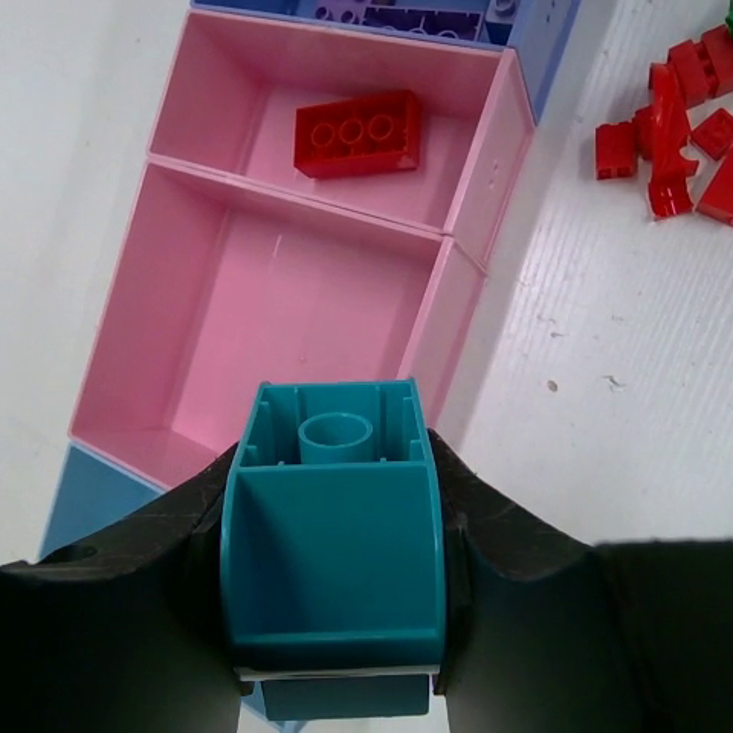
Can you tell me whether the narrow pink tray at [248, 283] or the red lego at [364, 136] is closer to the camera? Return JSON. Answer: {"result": "red lego"}
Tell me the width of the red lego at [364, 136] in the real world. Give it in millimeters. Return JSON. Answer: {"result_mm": 37}
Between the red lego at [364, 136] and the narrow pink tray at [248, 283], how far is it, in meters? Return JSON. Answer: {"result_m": 0.107}
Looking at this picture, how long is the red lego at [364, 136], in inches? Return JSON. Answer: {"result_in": 2.6}
